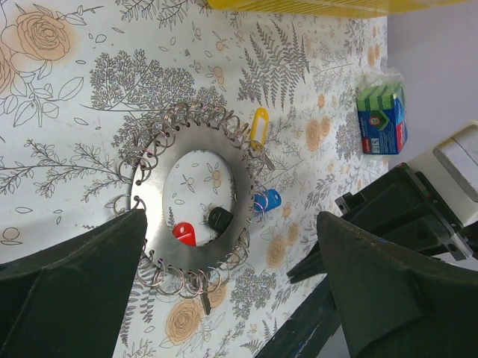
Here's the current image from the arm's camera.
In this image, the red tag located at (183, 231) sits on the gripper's left.
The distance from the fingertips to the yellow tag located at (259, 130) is 0.189 metres.
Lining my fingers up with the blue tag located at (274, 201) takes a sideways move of 0.047 metres right.
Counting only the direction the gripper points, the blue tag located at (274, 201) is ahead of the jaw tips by 0.115 metres.
